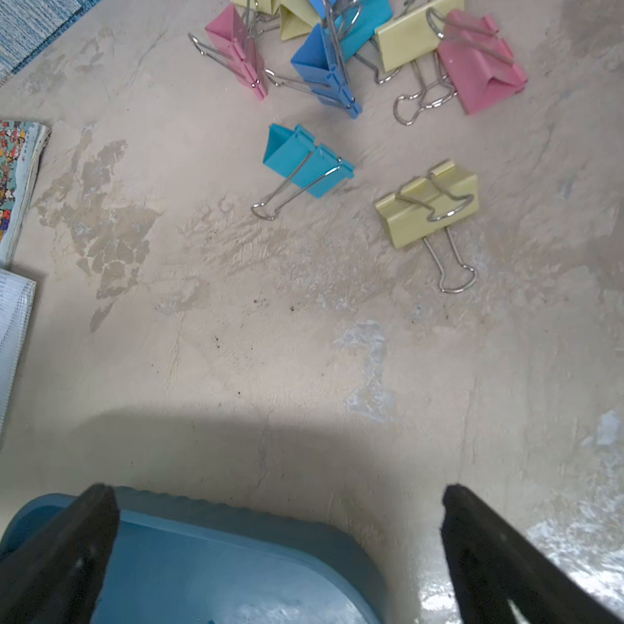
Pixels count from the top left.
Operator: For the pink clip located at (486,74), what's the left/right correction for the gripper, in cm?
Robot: right 11.6
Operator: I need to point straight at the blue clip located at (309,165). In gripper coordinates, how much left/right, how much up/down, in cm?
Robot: right 1.8, up 6.4
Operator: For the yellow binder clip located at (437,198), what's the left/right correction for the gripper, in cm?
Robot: right 8.9
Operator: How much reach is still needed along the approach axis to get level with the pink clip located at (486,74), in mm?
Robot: 171
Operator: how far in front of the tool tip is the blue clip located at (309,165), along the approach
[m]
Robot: 0.178
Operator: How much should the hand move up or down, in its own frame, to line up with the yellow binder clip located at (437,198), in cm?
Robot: up 5.1
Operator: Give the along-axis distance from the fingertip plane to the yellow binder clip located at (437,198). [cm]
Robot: 14.4
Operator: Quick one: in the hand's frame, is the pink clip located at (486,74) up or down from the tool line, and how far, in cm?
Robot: up 11.0
